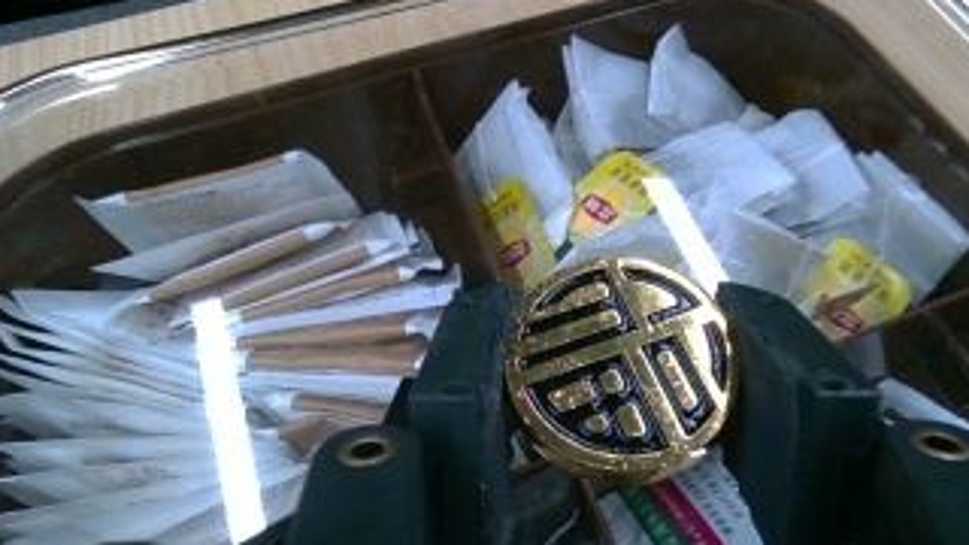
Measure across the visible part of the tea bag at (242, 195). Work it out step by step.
Physical size ~ 6.6 cm
Endpoints: (95, 218), (337, 182)
Size in the image = sqrt((337 - 95)**2 + (218 - 182)**2) = 245 px
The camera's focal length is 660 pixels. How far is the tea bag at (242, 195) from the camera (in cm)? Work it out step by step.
Distance = focal length * physical size / size in the image = 660 * 6.6 / 245 = 17.8 cm
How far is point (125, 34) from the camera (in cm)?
29.9
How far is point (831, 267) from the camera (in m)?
0.172
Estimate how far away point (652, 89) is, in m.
0.211
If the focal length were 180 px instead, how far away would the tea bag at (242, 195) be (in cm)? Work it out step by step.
Distance = focal length * physical size / size in the image = 180 * 6.6 / 245 = 4.8 cm
